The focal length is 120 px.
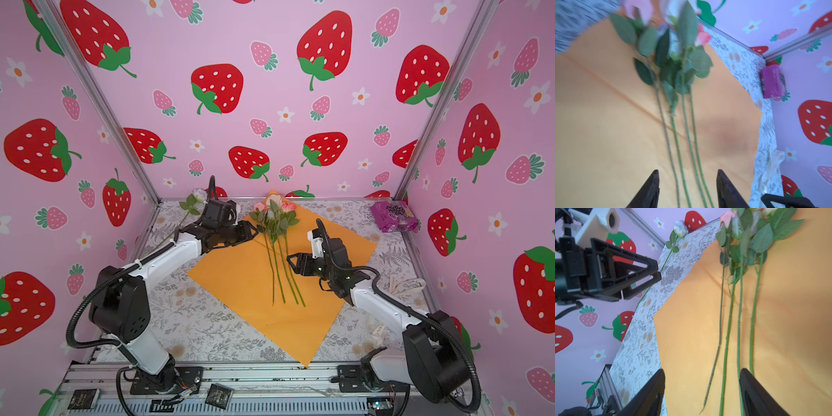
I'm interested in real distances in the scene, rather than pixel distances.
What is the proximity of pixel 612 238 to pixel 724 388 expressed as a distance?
2.530 feet

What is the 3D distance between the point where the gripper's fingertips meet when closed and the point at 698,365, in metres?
0.20

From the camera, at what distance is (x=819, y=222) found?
0.20 meters

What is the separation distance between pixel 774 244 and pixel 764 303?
0.13m

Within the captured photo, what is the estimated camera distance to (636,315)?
0.63 m

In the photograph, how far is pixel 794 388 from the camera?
0.16 metres

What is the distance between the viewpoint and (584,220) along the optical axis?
160 millimetres

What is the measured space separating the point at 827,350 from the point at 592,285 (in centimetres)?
31.7

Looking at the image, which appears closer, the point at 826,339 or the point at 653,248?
the point at 826,339

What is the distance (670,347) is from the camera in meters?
0.37

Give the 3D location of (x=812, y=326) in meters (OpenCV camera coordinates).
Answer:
(0.182, 0.021, 0.163)

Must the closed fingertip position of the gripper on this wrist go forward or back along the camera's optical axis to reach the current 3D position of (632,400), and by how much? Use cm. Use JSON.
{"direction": "back", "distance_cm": 2.6}

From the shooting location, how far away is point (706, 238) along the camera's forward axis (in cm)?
43.9

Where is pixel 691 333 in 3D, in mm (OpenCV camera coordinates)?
(-5, 55, 328)

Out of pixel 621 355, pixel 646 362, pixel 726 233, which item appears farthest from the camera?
pixel 621 355

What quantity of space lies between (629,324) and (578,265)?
0.63m

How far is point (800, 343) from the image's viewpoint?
0.548 feet

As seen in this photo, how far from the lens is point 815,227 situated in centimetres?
20.2

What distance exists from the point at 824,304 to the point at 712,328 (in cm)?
20.1

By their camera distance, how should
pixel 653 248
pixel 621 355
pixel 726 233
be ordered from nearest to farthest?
pixel 726 233 → pixel 621 355 → pixel 653 248

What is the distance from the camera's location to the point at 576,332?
1.879 feet

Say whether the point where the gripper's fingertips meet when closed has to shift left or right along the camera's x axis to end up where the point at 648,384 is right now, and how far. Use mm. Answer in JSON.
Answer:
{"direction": "left", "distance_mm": 35}

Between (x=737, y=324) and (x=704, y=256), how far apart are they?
266 millimetres

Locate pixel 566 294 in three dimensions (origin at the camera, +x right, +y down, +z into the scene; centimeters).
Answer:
(-15.7, -2.0, 15.7)

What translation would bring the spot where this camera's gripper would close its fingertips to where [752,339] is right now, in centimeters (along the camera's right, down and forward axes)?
(10.5, 0.0, 11.7)

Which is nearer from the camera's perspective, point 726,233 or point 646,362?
point 726,233

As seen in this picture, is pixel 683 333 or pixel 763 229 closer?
pixel 763 229
